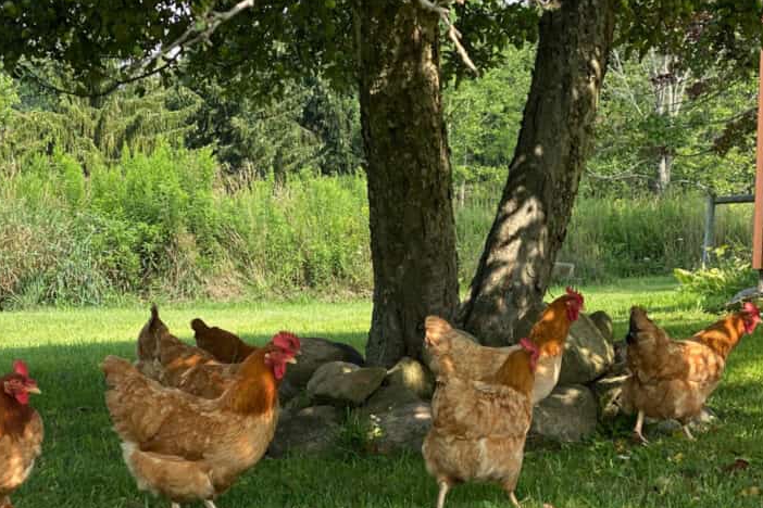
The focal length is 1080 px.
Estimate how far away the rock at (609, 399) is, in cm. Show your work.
Opposite edges: (607, 373), (620, 415)
Physical size ~ 31.3 cm
Size in pixels = sqrt((620 - 607)**2 + (415 - 373)**2) = 44 px
Distance = focal length * physical size / size in pixels = 1080 * 31.3 / 44 = 768.3 cm
